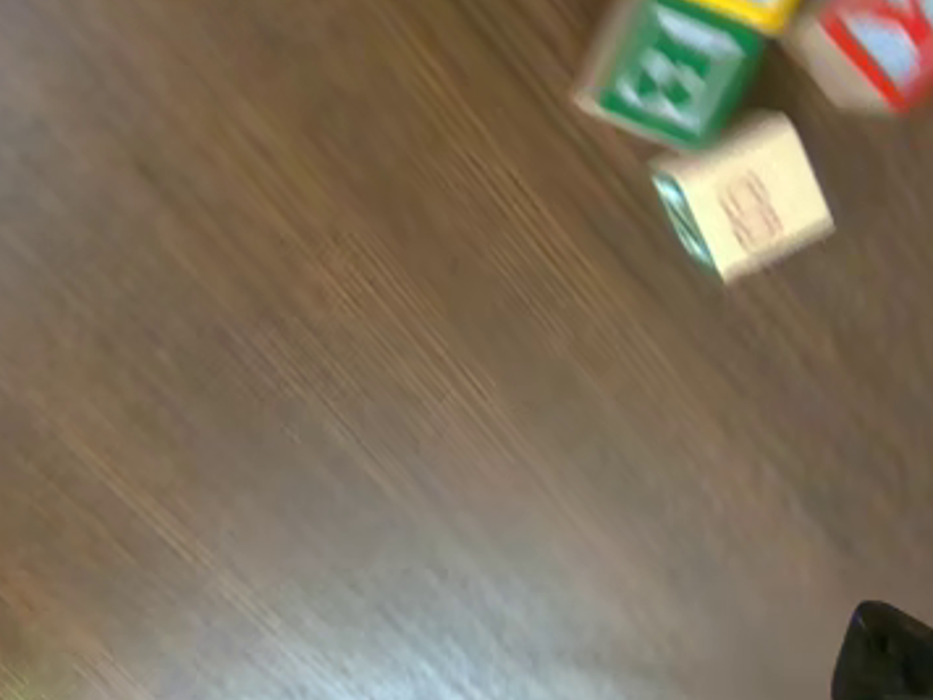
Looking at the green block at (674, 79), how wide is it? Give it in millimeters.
In reality, the green block at (674, 79) is 33 mm wide.

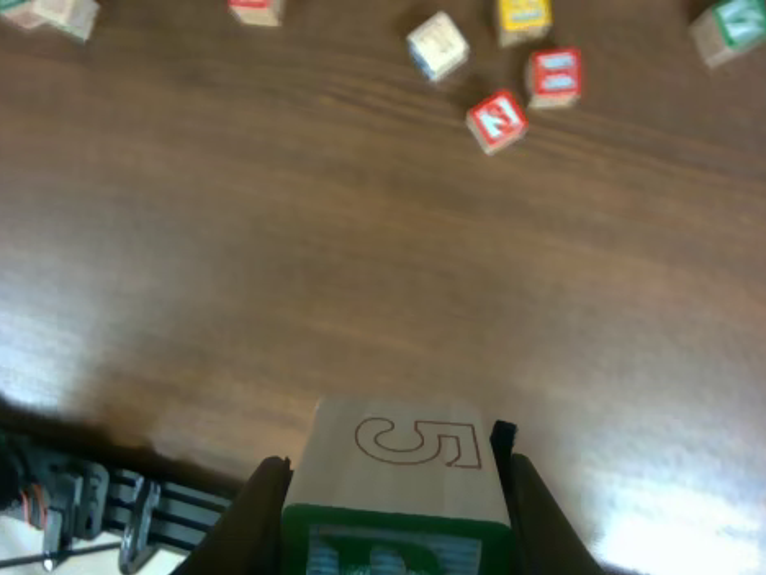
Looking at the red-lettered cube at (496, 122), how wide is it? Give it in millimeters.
In reality, the red-lettered cube at (496, 122) is 35 mm wide.

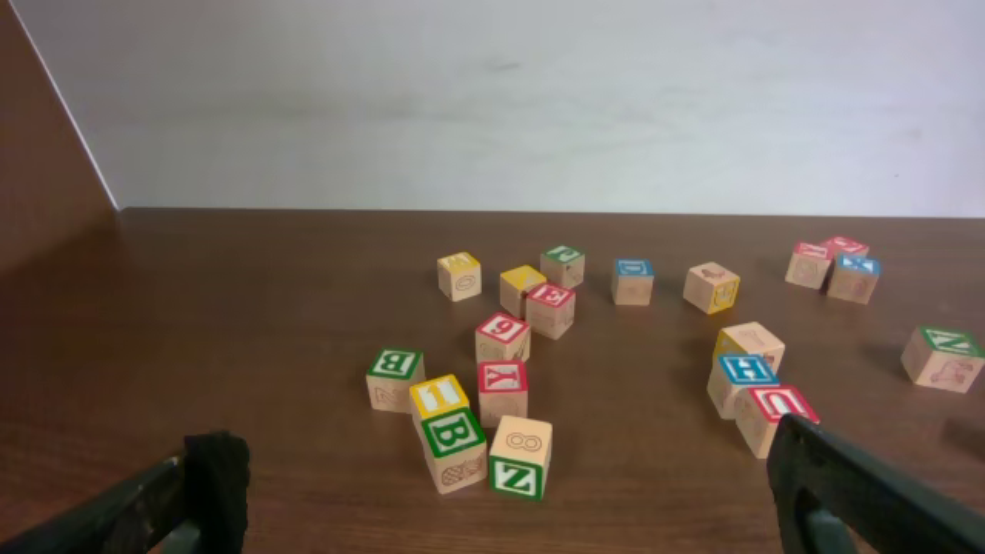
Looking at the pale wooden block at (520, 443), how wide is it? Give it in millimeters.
In reality, the pale wooden block at (520, 443) is 32 mm wide.

